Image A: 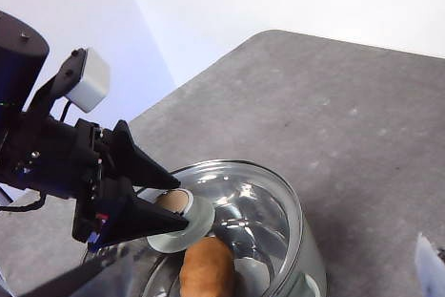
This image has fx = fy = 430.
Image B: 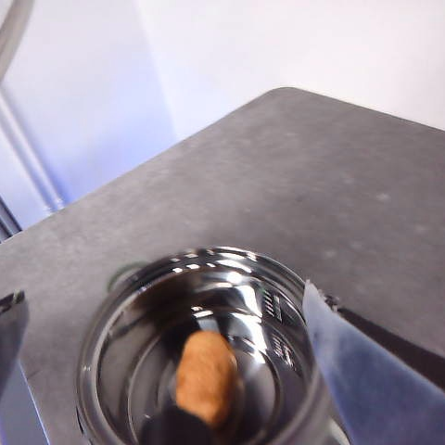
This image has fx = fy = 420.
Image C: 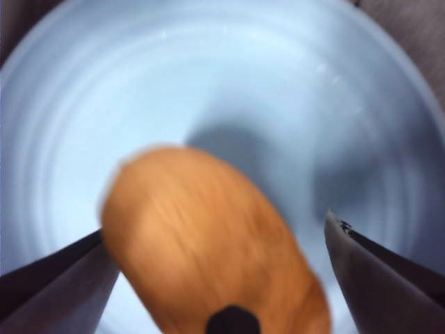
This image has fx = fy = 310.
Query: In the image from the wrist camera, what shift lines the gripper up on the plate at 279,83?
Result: Jog 22 mm right and 57 mm up.
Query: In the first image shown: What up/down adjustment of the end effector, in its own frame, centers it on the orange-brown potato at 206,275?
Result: 191 mm down relative to the gripper axis.
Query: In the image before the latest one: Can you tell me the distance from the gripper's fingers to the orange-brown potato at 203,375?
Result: I'd put it at 285 mm.
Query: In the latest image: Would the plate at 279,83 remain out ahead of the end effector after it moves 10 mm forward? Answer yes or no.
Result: Yes.
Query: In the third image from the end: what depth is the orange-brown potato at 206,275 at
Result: The camera is 449 mm from the orange-brown potato at 206,275.
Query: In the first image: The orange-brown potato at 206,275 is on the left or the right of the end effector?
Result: left
